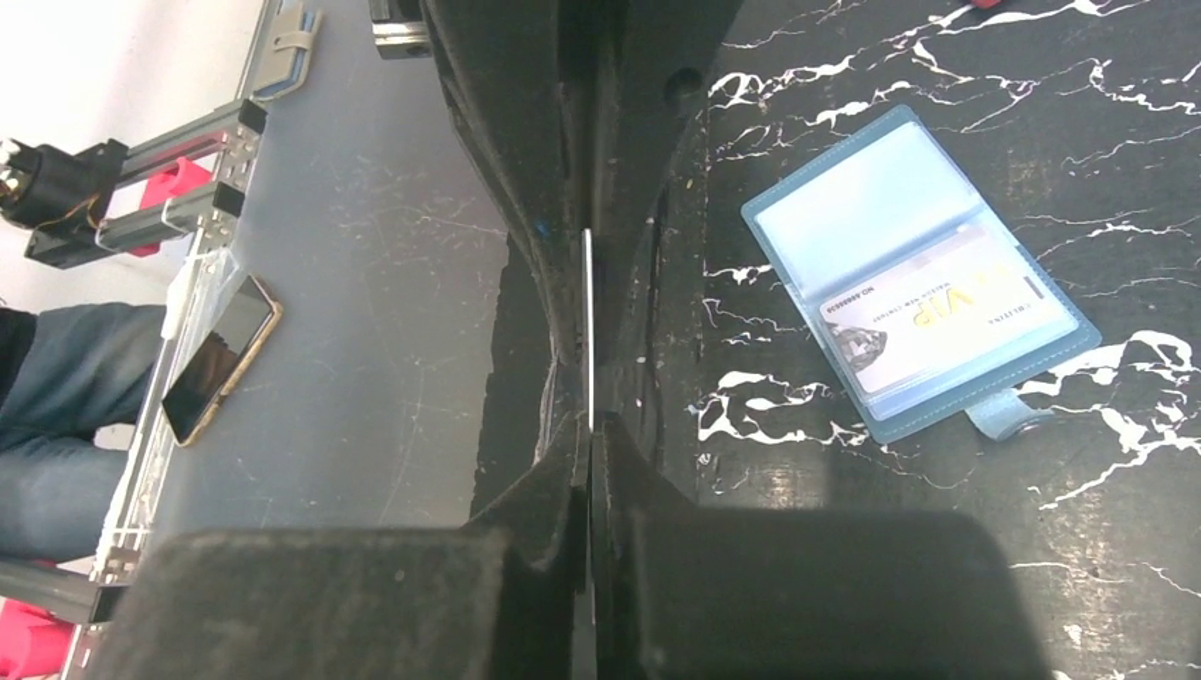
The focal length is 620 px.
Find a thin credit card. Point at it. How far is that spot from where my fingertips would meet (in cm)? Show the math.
Where the fingertips would meet: pixel (593, 425), depth ≈ 14.9 cm
Thin credit card: pixel (939, 310), depth ≈ 29.5 cm
Ahead = object depth - fingertip depth = 29.5 - 14.9 = 14.6 cm
Right of the fingertips ≈ 16.5 cm
Down from the fingertips ≈ -3.6 cm
Total distance = sqrt(ahead^2 + right^2 + down^2) = sqrt(14.6^2 + 16.5^2 + (-3.6)^2) = 22.3 cm
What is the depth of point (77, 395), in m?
0.85
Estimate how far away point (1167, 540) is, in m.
0.24
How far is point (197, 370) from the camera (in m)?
0.60
